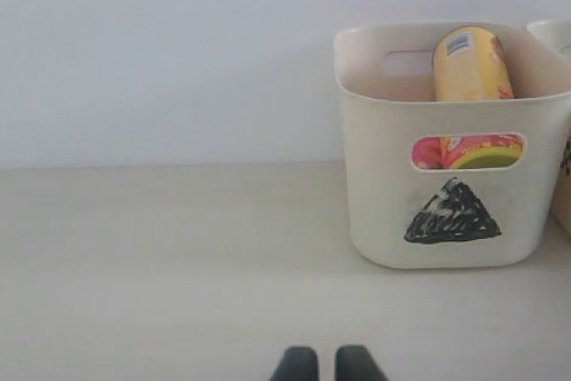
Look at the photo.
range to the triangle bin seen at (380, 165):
17.3 in
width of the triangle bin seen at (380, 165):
6.3 in
